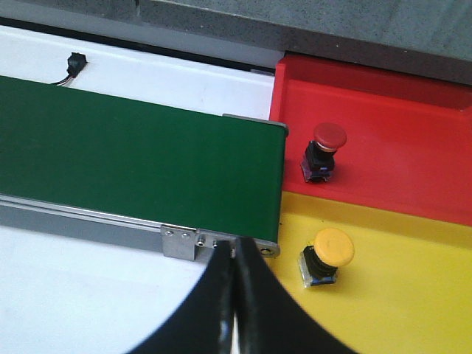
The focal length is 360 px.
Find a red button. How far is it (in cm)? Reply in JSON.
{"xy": [324, 151], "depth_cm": 41.6}
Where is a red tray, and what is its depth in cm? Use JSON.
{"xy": [398, 103], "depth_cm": 56.8}
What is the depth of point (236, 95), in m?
0.544
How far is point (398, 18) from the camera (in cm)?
54.2
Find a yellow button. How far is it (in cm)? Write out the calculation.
Pixel: (326, 257)
Opposite edges: (313, 247), (354, 247)
Apparent span = 354 - 313 = 41 px
Actual span ~ 3.8 cm
Depth = focal length * actual span / apparent span = 360 * 3.8 / 41 = 33.4 cm
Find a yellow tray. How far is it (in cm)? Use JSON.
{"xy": [413, 302], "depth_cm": 38.6}
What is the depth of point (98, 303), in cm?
35.6
